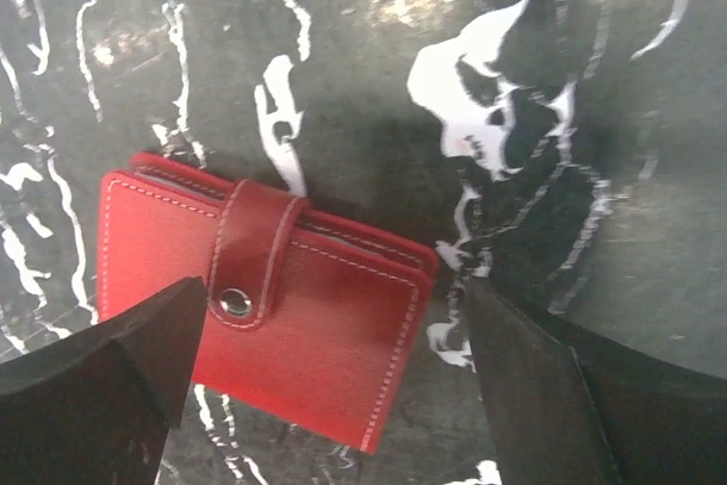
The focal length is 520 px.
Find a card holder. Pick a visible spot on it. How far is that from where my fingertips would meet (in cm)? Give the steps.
Where the fingertips would meet: at (334, 286), depth ≈ 14.9 cm
Card holder: at (316, 280), depth ≈ 14.9 cm
Forward = object depth - fingertip depth = 14.9 - 14.9 = 0.0 cm
Right of the fingertips ≈ -0.5 cm
Down from the fingertips ≈ -0.2 cm
Distance = √(forward² + right² + down²) = √(0.0² + (-0.5)² + (-0.2)²) = 0.5 cm
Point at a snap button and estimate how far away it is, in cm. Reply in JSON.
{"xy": [236, 304], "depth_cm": 15.4}
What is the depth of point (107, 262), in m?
0.169
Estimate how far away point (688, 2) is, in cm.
11.3
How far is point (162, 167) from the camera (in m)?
0.163
